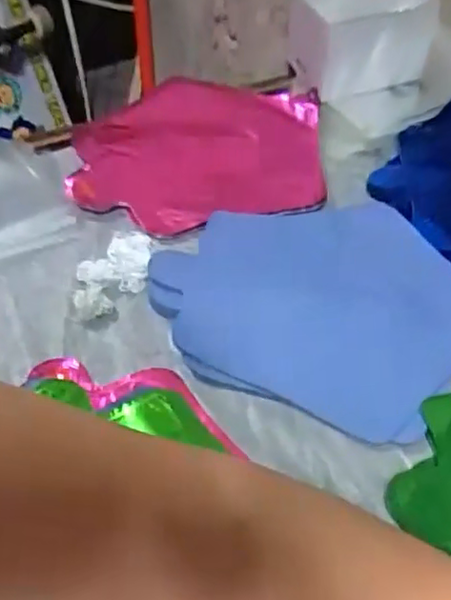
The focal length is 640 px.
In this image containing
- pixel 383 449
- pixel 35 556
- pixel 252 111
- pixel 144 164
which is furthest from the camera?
pixel 252 111

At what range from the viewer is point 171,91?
0.648 meters

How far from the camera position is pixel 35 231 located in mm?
519

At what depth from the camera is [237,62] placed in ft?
2.298

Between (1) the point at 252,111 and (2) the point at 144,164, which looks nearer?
(2) the point at 144,164

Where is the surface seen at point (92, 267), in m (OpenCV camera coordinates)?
(-0.103, -0.025, 0.490)

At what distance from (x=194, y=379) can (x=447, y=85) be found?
1.489 feet

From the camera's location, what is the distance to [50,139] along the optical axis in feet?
1.971

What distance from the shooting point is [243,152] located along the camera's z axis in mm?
609

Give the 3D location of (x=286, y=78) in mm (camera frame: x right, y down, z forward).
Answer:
(62, -229, 677)

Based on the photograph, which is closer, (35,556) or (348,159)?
(35,556)

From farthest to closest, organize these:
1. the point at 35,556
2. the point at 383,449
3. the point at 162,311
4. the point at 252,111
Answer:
the point at 252,111 > the point at 162,311 > the point at 383,449 > the point at 35,556

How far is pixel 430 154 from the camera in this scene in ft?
1.981

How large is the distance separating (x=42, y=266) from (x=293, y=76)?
0.338m

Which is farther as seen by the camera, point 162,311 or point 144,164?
point 144,164

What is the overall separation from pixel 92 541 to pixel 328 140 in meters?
0.512

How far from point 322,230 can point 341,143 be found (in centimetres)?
14.9

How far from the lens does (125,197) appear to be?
55.2cm

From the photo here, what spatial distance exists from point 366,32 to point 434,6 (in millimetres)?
69

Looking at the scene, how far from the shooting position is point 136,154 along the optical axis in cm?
58.6

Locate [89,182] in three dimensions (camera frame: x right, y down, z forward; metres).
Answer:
(-0.121, -0.103, 0.564)

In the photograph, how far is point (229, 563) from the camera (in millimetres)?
210
